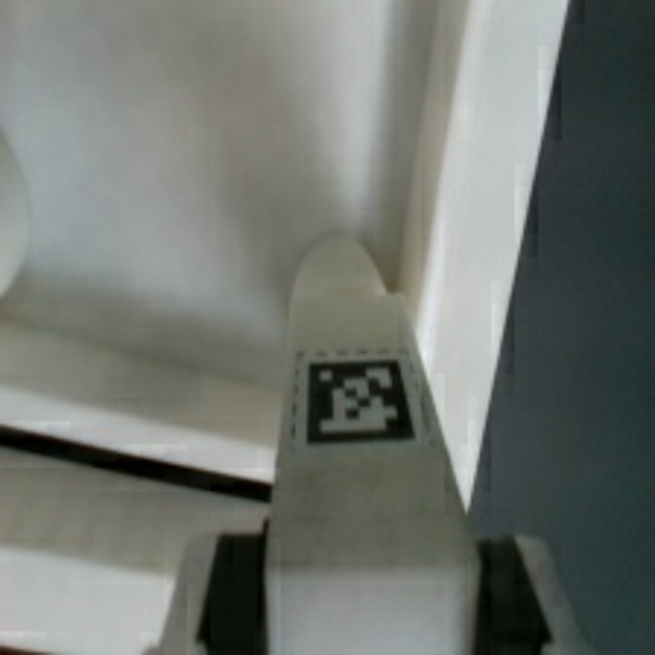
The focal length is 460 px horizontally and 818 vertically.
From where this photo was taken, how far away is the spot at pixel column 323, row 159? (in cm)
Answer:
~15.5 centimetres
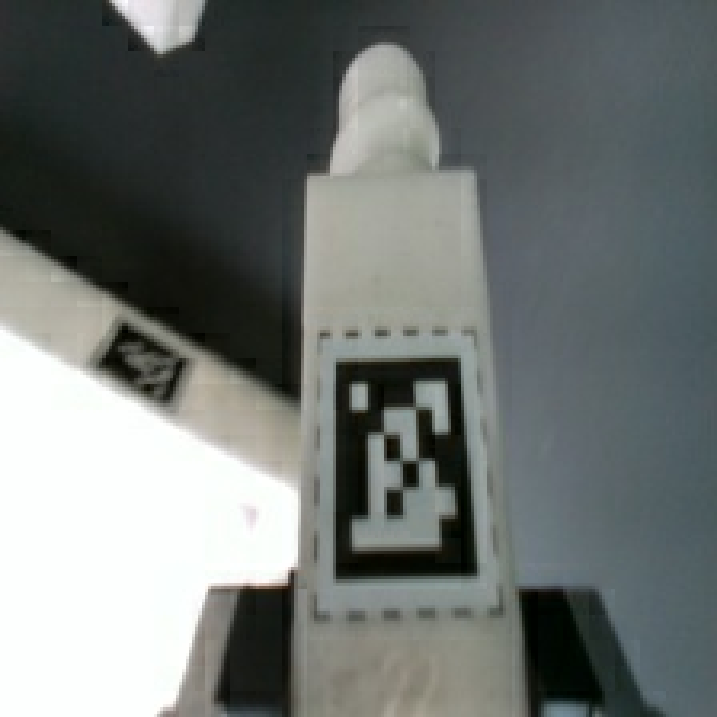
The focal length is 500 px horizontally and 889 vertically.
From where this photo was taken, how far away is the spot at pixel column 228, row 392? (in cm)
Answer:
~16.1 centimetres
